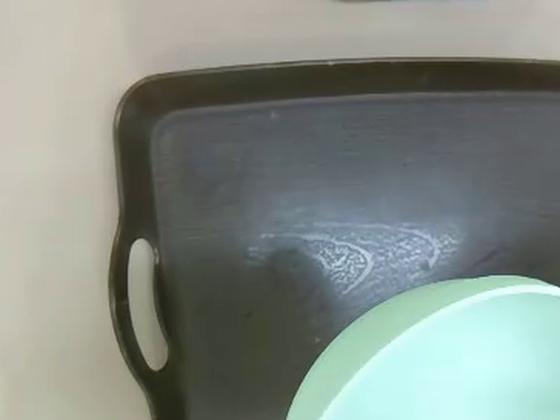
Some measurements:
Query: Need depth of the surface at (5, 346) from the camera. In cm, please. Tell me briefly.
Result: Roughly 35.4 cm from the viewpoint.
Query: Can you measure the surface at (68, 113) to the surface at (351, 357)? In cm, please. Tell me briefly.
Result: Estimated: 31.3 cm.
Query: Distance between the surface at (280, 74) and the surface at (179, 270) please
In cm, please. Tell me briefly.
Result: Around 14.4 cm.
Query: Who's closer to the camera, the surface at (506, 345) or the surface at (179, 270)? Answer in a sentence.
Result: The surface at (506, 345) is nearer.
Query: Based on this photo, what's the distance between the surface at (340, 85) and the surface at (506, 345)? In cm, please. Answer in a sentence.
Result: They're about 26.1 cm apart.
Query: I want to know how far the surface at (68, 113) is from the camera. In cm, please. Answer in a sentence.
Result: The surface at (68, 113) sits about 36.7 cm away.
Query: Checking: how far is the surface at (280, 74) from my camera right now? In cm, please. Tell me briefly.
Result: Depth: 36.0 cm.
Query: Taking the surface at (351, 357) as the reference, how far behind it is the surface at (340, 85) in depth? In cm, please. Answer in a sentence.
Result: Depth difference is 25.6 cm.
